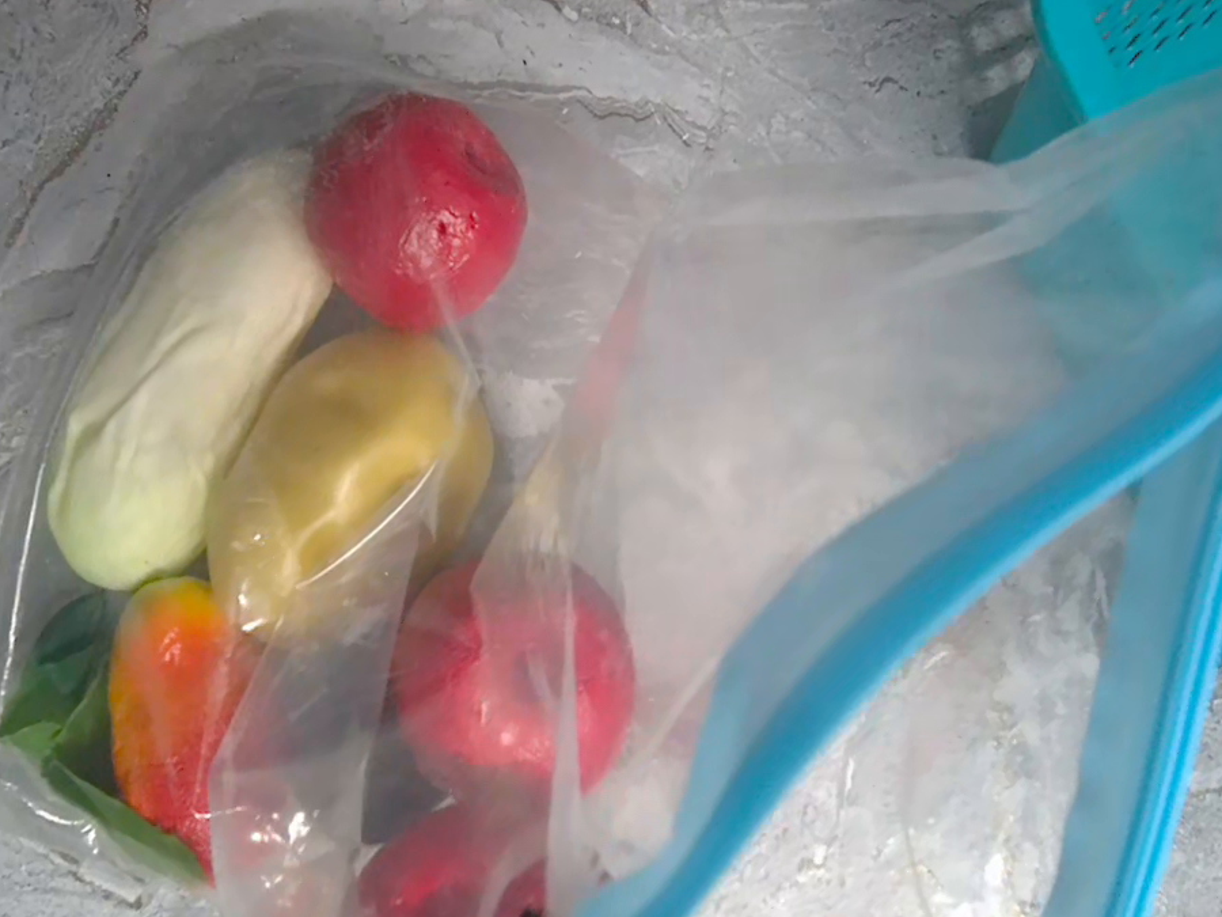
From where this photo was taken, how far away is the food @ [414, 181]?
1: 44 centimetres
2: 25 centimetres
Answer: 2
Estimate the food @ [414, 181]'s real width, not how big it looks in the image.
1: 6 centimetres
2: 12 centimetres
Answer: 1
